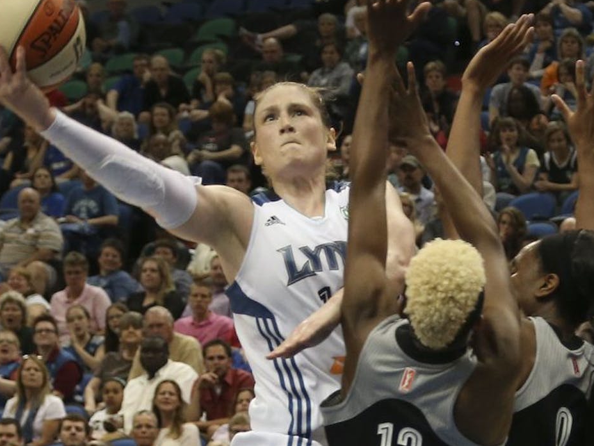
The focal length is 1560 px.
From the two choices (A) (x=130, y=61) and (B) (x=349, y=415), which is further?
(A) (x=130, y=61)

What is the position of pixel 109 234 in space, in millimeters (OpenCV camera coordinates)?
(-1737, 110, 14486)

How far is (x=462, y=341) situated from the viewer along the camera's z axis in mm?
3574

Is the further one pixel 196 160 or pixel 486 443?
pixel 196 160

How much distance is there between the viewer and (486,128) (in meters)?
14.1

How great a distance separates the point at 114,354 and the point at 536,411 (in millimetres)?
8255

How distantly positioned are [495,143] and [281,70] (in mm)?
3470

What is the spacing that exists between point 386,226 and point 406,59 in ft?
38.5

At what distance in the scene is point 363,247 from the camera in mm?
3729

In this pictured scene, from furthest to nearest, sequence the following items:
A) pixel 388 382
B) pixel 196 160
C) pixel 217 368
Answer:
pixel 196 160 → pixel 217 368 → pixel 388 382

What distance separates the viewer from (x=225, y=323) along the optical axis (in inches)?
473

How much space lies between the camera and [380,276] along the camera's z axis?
12.2 feet

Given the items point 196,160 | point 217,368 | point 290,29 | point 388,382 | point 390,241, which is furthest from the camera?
point 290,29

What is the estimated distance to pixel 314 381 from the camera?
14.6ft

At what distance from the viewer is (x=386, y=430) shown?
144 inches

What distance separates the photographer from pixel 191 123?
1571 centimetres

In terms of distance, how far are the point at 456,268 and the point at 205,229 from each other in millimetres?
1210

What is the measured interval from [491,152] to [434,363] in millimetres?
9917

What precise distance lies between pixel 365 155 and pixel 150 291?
29.9 feet

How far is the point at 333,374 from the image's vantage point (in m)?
4.48

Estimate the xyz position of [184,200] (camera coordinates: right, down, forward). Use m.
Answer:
(-0.32, -0.06, 4.37)

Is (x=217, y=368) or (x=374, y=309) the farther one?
(x=217, y=368)

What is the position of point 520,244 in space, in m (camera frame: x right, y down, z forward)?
(1.52, 0.15, 10.56)
